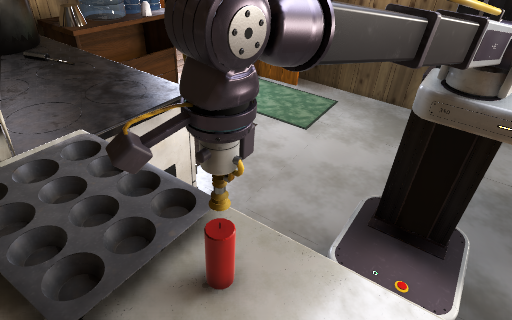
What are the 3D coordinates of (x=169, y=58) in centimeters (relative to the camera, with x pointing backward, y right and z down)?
(-256.7, -65.6, -77.0)

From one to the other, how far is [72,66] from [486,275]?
2052 mm

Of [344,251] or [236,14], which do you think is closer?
[236,14]

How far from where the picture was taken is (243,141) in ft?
1.13

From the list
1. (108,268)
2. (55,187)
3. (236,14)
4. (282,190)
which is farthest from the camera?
(282,190)

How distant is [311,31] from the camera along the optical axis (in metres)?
0.30

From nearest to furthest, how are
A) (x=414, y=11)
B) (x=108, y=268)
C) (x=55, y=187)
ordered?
(x=108, y=268)
(x=414, y=11)
(x=55, y=187)

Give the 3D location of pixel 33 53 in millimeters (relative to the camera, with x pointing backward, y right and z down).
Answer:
(-1357, -892, -427)

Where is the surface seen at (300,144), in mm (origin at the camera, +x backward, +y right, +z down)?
(-2487, 327, -114)

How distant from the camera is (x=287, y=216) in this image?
1855 mm

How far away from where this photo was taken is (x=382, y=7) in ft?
9.38

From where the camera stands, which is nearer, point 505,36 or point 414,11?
point 414,11

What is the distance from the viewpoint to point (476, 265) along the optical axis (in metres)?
1.65

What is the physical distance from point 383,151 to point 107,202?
226.1cm

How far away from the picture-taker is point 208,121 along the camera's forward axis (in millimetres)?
283

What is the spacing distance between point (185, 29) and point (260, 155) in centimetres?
209.0

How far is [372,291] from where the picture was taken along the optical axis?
17.89 inches

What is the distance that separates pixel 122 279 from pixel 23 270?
0.12m

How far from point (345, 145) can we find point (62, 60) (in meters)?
1.86

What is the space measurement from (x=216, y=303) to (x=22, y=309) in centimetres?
23.2

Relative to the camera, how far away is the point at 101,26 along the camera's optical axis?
2003 mm

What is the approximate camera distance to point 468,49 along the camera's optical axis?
2.109ft

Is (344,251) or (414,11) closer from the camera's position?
(414,11)
